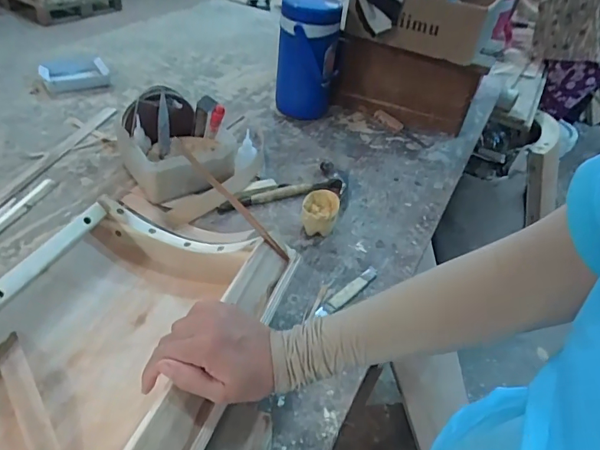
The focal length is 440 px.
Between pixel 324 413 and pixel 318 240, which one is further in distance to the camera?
pixel 318 240

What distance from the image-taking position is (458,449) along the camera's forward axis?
0.40m

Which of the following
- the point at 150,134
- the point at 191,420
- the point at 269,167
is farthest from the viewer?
the point at 269,167

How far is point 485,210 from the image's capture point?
150.6cm

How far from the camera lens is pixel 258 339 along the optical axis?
0.40 m

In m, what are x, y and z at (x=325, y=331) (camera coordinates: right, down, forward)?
(0.023, 0.095, 0.396)

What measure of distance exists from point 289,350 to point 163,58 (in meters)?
0.99

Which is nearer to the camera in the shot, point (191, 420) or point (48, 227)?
point (191, 420)

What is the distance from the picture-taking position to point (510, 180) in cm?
143.8

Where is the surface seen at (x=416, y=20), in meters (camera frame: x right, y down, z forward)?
(0.229, -0.402, 0.858)

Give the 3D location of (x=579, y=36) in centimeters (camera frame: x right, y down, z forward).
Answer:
(102.8, -69.3, 160.7)

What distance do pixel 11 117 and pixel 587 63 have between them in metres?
1.85

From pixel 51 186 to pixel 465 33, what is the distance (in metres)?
0.81

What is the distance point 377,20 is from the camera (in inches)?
34.59

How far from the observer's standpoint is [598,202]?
0.27m

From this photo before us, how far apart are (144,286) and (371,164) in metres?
0.50

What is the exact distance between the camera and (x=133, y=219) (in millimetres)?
596

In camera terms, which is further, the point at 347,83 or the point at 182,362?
the point at 347,83

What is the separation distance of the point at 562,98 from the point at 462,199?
652mm

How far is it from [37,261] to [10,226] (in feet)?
0.64

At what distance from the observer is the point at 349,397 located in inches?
19.64

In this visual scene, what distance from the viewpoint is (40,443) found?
1.338 ft

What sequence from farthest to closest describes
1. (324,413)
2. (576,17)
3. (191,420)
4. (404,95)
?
(576,17) → (404,95) → (324,413) → (191,420)
